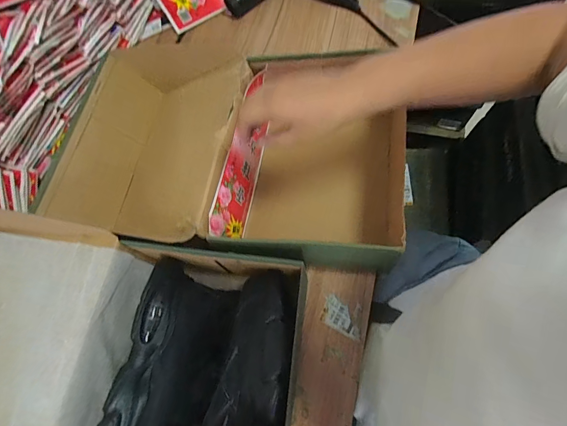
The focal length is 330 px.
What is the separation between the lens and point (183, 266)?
19.30 inches

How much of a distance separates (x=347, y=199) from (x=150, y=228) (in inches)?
12.60

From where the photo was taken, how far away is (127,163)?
1.988ft

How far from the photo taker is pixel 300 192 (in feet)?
1.849

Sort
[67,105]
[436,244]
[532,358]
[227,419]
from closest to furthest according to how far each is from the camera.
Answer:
[532,358] → [227,419] → [436,244] → [67,105]

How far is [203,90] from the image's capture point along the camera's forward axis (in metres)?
0.566

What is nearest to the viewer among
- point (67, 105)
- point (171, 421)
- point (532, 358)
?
point (532, 358)

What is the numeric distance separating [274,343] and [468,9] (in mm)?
732

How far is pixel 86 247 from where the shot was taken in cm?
44.0

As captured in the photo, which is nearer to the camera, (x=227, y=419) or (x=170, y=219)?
(x=227, y=419)

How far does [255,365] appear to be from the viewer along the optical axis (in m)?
0.374

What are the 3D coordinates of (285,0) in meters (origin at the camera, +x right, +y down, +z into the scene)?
(0.006, -0.472, 0.725)

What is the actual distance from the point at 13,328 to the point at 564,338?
1.857 ft

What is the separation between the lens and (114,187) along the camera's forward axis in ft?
1.888

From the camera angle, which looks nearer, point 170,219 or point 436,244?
point 170,219

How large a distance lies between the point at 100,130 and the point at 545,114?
25.02 inches

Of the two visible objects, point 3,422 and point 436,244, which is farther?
point 436,244

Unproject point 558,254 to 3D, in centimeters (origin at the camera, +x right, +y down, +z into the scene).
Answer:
(17.5, 2.7, 20.7)

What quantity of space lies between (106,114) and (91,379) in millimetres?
445

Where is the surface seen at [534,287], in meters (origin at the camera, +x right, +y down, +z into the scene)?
(0.157, 0.047, 0.204)

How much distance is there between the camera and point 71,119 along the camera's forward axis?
2.022 ft

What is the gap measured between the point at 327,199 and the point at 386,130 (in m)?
0.146

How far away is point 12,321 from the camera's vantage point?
16.87 inches
